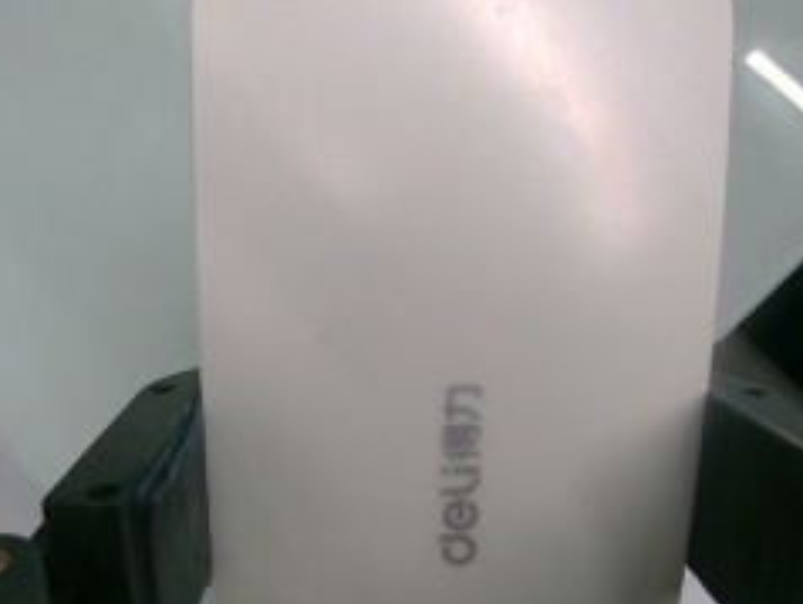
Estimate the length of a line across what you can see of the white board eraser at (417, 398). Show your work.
True size: about 5.9 cm
Endpoints: (207, 398), (700, 398)
Size in pixels = 700 - 207 = 493 px
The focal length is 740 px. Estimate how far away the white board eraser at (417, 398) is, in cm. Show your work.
Depth = focal length * true size / size in pixels = 740 * 5.9 / 493 = 8.9 cm
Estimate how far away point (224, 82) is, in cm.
8.1
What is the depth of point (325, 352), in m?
0.085
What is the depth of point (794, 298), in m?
1.407
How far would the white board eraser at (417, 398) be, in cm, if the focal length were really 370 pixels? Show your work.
Depth = focal length * true size / size in pixels = 370 * 5.9 / 493 = 4.4 cm
